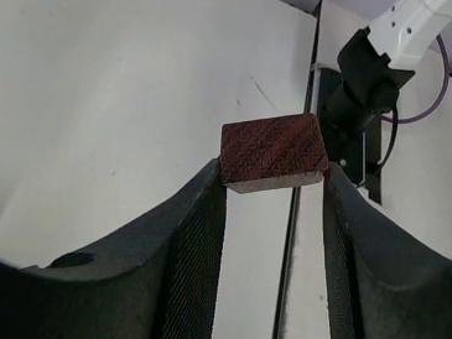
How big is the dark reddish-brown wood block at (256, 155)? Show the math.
Physical span: about 3.0 cm
Edge pixels: (219, 161), (324, 146)
Apparent span = sqrt((324 - 219)^2 + (161 - 146)^2) = 106 px
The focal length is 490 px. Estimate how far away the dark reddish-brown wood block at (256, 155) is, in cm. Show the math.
Depth = focal length * physical span / apparent span = 490 * 3.0 / 106 = 13.9 cm
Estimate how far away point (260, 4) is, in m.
0.809
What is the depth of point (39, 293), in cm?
4.3
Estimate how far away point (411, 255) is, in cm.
7.9
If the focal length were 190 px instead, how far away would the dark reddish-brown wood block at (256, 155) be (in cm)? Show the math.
Depth = focal length * physical span / apparent span = 190 * 3.0 / 106 = 5.4 cm
